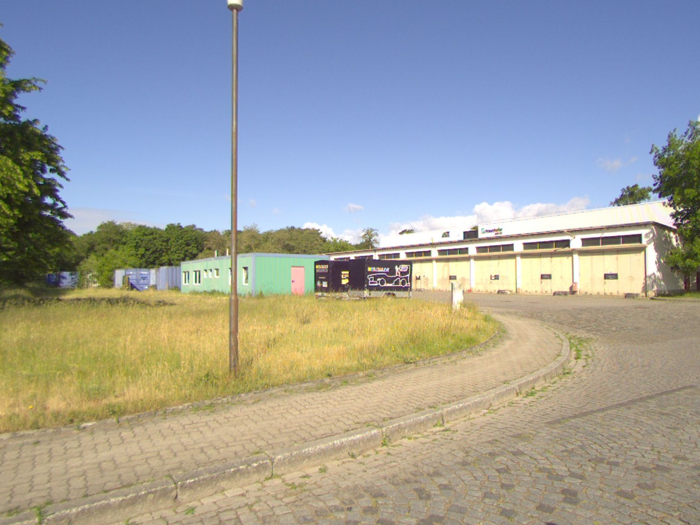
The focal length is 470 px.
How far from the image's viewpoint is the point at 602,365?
8.42 m

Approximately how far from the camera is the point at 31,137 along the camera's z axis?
14.2m

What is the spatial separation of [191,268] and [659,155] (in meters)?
38.4

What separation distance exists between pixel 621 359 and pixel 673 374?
1.51m

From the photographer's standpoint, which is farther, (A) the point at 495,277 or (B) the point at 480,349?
(A) the point at 495,277

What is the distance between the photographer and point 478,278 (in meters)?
51.6

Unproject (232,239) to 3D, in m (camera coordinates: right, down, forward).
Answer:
(-1.53, -0.28, 6.12)

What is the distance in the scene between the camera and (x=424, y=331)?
9.77 m

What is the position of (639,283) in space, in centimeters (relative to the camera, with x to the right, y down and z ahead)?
(2287, 158, 3798)

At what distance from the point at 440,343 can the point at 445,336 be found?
636 mm

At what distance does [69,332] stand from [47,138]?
9144mm

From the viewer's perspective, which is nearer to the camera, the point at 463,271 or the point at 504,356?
the point at 504,356

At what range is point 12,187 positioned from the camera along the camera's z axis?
1276 cm

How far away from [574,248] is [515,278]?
264 inches

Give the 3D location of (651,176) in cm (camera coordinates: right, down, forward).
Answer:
(2560, -704, 4090)

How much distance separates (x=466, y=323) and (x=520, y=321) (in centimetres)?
407

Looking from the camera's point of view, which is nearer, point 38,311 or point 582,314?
point 38,311

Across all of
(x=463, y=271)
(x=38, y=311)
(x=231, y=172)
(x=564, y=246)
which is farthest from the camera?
(x=463, y=271)

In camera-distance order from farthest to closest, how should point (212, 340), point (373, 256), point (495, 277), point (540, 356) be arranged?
1. point (373, 256)
2. point (495, 277)
3. point (540, 356)
4. point (212, 340)

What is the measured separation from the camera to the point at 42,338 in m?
9.21

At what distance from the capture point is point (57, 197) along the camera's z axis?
57.7 feet

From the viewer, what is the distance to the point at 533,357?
856 cm

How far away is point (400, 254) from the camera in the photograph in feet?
205
